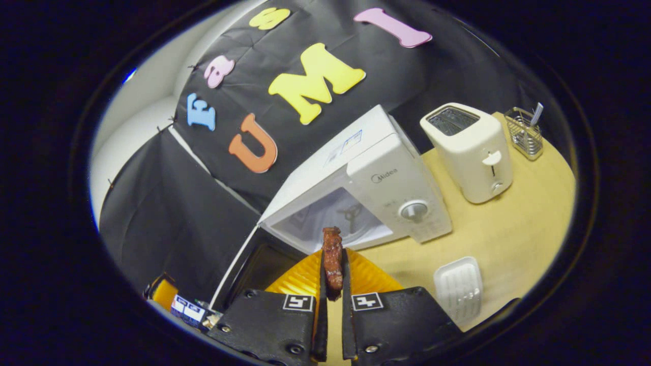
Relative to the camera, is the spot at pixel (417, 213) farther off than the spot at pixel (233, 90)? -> nope
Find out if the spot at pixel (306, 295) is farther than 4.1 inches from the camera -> nope
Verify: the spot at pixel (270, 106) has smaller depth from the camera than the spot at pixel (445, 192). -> nope
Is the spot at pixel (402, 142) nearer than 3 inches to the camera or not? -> nope
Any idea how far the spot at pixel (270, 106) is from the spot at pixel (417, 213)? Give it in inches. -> 28.9
